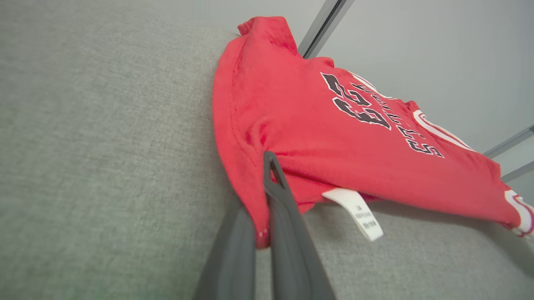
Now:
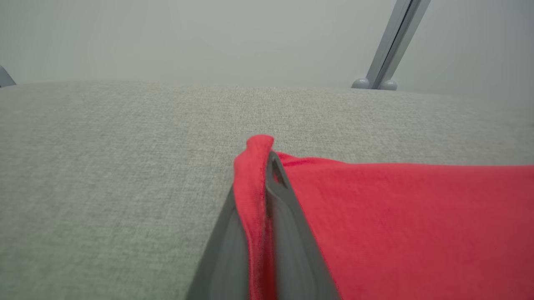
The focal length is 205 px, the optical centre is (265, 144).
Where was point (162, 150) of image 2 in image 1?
[125, 12]
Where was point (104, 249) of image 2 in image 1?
[90, 33]
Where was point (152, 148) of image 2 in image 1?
[118, 9]
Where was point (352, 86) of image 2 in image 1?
hidden
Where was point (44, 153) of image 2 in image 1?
out of view
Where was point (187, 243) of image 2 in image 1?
[143, 47]
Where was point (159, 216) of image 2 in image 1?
[125, 34]
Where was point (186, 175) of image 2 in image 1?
[143, 27]
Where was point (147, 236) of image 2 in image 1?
[117, 37]
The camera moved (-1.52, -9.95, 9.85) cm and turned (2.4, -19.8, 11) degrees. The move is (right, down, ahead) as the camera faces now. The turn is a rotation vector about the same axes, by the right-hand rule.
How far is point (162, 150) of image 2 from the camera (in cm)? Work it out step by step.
Match in image 1: (125, 12)
Lens distortion: too large to triangulate
Depth ≈ 13.1 cm
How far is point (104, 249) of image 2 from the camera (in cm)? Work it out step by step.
Match in image 1: (90, 33)
Lens distortion: too large to triangulate
Depth ≈ 8.5 cm
